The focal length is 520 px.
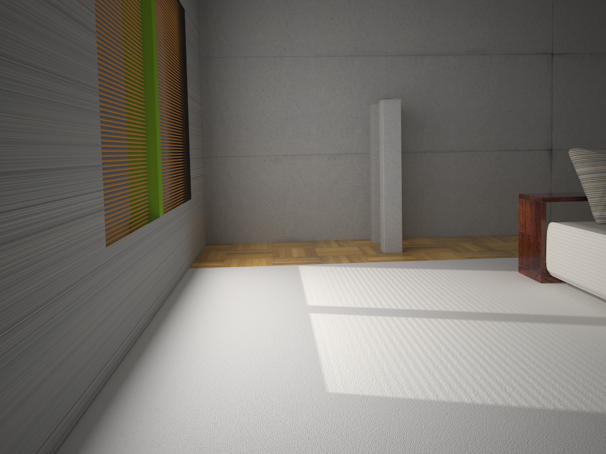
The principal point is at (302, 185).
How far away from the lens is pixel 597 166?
13.8 feet

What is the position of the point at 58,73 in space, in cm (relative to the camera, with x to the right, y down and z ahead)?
(-99, -45, 211)

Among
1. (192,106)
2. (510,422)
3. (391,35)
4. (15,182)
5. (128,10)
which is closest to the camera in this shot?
(15,182)

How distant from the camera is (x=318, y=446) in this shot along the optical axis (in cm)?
201

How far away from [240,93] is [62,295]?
465 cm

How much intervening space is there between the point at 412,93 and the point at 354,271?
9.00 feet

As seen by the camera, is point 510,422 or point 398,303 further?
point 398,303

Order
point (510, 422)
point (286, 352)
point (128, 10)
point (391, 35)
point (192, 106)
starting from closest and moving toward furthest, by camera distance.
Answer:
1. point (510, 422)
2. point (286, 352)
3. point (128, 10)
4. point (192, 106)
5. point (391, 35)

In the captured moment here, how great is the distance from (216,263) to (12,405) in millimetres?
3721

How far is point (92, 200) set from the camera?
2.46m

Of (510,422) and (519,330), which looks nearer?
(510,422)

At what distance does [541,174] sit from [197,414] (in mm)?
5820

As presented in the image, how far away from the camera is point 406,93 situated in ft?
21.6

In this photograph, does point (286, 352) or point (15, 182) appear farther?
point (286, 352)

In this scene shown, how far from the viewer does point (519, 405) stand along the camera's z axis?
2297mm

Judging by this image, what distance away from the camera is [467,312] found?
3616 mm

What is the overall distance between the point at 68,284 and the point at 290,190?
4.51 m

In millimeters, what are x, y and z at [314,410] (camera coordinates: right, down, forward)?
(51, 988, 2291)

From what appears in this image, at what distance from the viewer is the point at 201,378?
265cm

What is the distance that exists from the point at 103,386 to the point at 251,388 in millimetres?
728

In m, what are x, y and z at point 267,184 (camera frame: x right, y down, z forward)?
(-0.45, -0.01, 6.55)

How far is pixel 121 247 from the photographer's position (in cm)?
291

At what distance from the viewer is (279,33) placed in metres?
6.44
